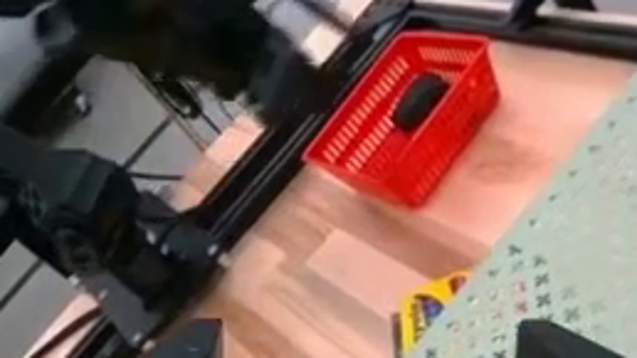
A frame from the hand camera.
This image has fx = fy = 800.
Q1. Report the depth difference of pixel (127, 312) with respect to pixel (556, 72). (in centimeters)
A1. 10.1 cm

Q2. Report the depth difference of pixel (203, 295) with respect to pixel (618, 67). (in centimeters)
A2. 13.6 cm

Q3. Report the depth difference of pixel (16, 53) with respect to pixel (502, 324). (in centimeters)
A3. 83.1 cm

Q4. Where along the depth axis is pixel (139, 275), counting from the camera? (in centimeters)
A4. 75.4 cm

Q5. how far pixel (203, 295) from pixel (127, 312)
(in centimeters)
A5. 7.8 cm

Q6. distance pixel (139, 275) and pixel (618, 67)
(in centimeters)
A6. 45.5 cm

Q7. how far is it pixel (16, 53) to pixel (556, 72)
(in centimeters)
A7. 83.8 cm

